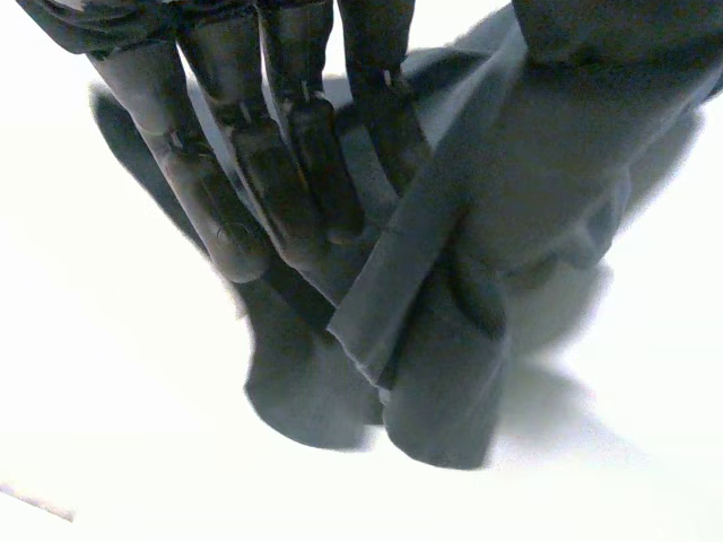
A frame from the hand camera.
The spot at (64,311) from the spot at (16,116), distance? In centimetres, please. 24.9 centimetres
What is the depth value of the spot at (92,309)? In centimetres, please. 59.9 centimetres or so.
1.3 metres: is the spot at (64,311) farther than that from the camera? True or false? false
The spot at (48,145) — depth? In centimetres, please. 55.6 centimetres from the camera.
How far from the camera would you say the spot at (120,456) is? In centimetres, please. Looks like 63.0 centimetres.
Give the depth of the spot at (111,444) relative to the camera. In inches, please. Its depth is about 24.8 inches.
